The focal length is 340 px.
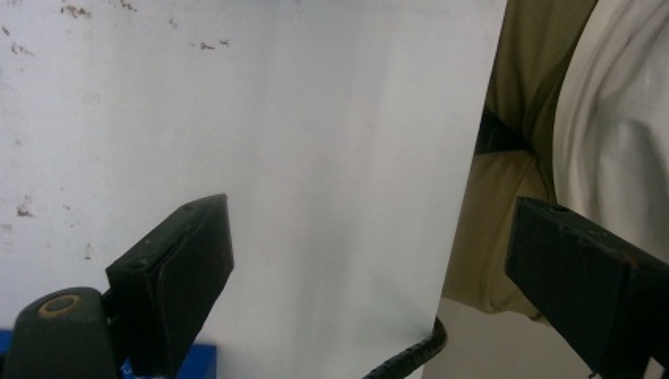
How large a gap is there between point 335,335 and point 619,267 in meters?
0.193

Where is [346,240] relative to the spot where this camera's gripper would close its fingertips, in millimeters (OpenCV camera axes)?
(-2, 24, 102)

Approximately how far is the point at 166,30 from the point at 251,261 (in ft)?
0.460

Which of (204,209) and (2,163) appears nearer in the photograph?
(204,209)

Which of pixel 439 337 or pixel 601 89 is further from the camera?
pixel 601 89

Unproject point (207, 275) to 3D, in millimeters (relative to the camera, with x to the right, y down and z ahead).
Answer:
(-30, 20, 81)

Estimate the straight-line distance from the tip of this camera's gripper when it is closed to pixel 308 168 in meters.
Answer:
0.097

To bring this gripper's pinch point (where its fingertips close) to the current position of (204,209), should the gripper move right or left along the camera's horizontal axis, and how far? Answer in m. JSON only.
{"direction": "left", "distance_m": 0.041}

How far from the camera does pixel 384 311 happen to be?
22.7 centimetres

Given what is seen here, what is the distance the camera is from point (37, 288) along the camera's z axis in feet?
0.682

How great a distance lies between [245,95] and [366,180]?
0.087m

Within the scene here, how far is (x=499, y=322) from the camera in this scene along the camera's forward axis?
1.004 metres

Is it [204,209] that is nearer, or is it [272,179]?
[204,209]

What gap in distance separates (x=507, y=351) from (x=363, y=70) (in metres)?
1.119

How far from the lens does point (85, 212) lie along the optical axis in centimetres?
20.1

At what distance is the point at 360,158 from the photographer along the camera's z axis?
20.7 cm

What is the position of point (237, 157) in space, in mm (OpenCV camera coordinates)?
(-57, -19, 201)

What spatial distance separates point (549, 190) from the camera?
334mm

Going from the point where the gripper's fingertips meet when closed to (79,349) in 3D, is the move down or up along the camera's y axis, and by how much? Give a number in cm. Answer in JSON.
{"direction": "down", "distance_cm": 1.6}

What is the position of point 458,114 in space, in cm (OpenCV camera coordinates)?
(7.4, -4.5, 20.6)

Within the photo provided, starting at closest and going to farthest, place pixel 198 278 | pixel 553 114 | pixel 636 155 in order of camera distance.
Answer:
pixel 198 278, pixel 636 155, pixel 553 114

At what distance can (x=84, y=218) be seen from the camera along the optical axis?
7.94 inches

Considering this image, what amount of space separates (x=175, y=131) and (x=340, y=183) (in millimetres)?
100

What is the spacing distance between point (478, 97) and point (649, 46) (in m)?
0.177

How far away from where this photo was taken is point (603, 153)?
0.275 metres

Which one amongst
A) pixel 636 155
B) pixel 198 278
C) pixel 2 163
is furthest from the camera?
pixel 636 155

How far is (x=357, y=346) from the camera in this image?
23.1cm
